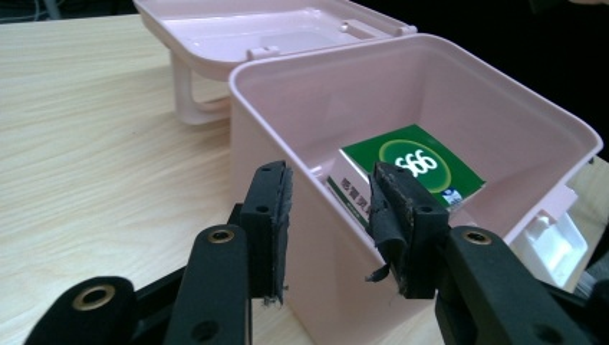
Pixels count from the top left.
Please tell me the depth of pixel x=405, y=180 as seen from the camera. Roughly 94 mm
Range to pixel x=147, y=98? Roughly 335 mm
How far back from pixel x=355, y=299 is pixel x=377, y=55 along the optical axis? Roughly 109 mm
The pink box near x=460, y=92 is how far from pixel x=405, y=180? Roughly 226 mm
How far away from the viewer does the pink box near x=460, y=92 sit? Roughly 278 mm
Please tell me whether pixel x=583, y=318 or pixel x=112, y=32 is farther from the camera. Pixel x=112, y=32
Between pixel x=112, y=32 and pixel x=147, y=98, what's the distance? Roughly 153 mm
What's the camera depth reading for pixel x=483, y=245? Roughly 67 mm
